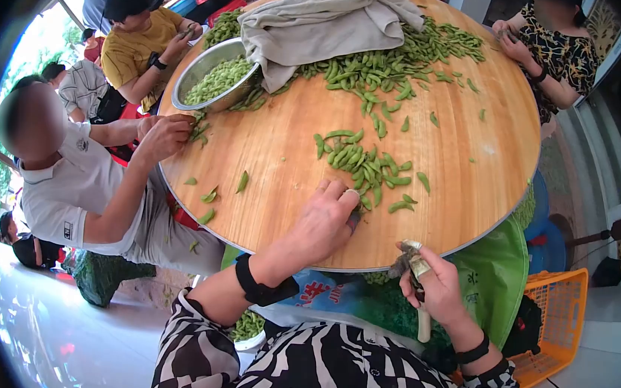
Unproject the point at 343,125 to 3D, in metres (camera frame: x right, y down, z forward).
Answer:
(0.062, -0.133, 0.423)

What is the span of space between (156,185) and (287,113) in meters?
0.616

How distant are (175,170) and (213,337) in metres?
0.380

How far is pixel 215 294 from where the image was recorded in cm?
26.4

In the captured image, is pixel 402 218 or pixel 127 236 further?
pixel 127 236

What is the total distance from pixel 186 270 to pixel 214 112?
0.472 meters

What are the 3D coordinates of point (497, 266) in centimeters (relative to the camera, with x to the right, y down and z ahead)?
(38.9, 14.4, 34.2)

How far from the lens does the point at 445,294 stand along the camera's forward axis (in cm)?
22.3

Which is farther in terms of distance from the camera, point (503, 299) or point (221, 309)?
point (503, 299)

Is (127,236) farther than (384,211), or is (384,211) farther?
(127,236)

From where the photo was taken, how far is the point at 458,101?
0.405 meters

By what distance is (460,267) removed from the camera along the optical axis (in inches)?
16.50

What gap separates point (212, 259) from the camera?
62.2 centimetres

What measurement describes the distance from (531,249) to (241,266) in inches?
52.39

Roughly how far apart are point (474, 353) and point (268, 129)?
0.536 metres

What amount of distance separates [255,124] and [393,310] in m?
0.460

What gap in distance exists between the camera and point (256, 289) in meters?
0.279

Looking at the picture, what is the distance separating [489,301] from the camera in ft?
1.087

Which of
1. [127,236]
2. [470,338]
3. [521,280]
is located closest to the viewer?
[470,338]

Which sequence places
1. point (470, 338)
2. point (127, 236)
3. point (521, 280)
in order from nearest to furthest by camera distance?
1. point (470, 338)
2. point (521, 280)
3. point (127, 236)

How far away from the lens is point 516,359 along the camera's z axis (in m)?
0.294

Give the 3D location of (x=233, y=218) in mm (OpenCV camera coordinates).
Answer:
(-141, 43, 400)

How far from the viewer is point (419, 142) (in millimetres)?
388
